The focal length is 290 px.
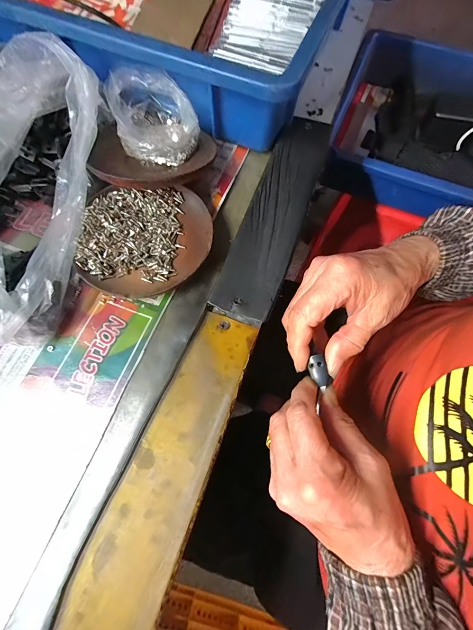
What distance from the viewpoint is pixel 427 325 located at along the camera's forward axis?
0.930 feet

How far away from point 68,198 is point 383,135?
44.0 cm

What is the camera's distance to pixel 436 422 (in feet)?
0.668

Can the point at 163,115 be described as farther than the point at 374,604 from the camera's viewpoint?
Yes

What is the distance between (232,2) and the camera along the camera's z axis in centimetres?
30.6

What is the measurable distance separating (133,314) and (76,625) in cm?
19.3

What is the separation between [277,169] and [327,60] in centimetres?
19.1

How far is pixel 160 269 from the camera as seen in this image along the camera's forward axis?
0.779 feet

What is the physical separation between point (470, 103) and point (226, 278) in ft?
1.819

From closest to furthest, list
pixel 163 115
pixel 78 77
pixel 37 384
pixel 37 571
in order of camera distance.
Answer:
pixel 37 571, pixel 37 384, pixel 78 77, pixel 163 115

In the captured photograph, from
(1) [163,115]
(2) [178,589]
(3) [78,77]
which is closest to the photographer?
(3) [78,77]

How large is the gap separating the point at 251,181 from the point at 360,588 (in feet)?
1.045

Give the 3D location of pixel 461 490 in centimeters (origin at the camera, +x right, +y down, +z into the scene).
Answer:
(13.7, 10.7, 17.8)

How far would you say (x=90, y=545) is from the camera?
18.3 cm

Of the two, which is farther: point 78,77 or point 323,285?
point 78,77

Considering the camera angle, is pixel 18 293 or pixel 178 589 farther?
pixel 178 589

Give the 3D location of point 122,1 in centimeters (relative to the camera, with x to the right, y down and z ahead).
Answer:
(-14.4, -39.7, 37.0)

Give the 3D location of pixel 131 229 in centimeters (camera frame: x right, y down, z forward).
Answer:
(-8.8, -7.2, 24.5)

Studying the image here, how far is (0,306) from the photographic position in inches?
8.46

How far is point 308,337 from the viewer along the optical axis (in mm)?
201

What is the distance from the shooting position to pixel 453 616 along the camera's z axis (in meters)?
0.161

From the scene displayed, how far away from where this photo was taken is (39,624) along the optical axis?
16.8 centimetres

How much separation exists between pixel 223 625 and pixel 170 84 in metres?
0.950
